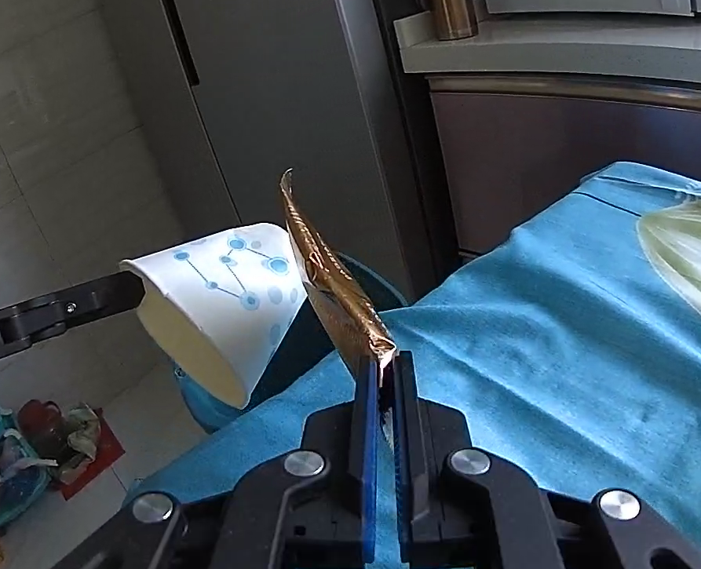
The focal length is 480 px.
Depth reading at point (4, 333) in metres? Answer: About 0.163 m.
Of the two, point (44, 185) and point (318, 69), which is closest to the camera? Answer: Point (318, 69).
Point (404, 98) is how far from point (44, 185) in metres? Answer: About 1.051 m.
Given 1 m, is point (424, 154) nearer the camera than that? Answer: Yes.
